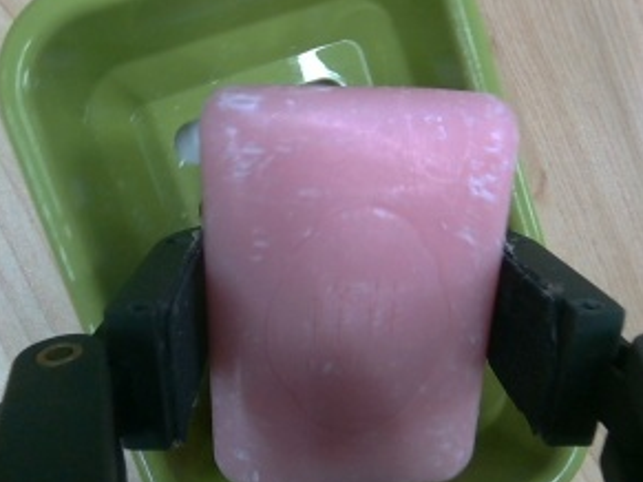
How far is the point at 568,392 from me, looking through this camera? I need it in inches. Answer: 2.7 inches
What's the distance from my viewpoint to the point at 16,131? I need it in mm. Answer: 84 millimeters
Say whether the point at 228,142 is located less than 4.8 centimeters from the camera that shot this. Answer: no
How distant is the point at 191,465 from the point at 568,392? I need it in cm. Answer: 6.7 centimeters
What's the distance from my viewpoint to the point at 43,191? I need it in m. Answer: 0.084 meters
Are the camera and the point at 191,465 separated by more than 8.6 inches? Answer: no
